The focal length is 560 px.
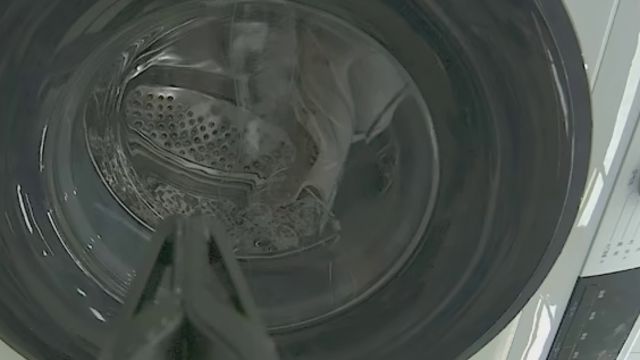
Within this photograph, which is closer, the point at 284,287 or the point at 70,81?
the point at 70,81

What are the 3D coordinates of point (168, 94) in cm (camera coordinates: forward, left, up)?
(41.0, 11.3, 6.6)

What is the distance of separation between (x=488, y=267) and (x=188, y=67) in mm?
260

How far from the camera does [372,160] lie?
0.427m

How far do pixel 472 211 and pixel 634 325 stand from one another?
0.279 m

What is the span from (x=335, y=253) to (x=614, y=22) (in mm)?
248

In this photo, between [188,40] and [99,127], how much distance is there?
9.9 centimetres

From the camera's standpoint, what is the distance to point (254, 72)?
1.313 ft

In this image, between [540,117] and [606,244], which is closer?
[540,117]

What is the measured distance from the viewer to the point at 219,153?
0.450 meters

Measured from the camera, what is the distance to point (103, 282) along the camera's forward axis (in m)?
0.450

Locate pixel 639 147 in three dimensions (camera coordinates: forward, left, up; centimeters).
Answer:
(46.7, -23.0, 2.3)

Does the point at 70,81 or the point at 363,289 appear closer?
the point at 70,81

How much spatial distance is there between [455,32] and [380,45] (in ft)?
0.139

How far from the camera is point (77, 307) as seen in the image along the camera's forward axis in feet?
1.425

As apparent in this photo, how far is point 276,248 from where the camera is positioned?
0.496 metres

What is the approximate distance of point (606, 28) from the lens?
37.0cm

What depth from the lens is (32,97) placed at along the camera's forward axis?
1.137 feet

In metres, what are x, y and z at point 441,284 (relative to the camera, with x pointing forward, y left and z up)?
(0.445, -0.090, -0.080)

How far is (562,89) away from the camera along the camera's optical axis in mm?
359

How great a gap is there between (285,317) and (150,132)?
0.207 m
